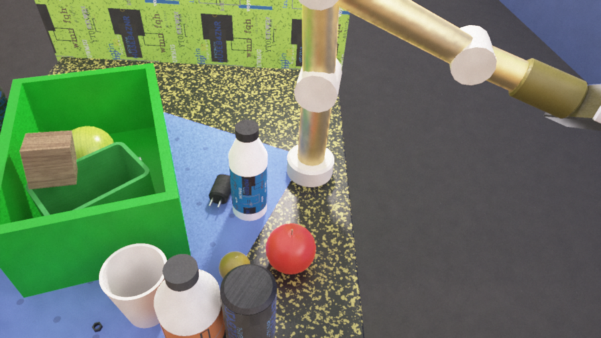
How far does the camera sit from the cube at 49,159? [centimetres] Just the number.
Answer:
50.2
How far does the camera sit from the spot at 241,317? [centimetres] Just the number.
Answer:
38.3
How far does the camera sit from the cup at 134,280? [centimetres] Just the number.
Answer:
50.4
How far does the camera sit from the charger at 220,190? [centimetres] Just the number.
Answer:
62.1
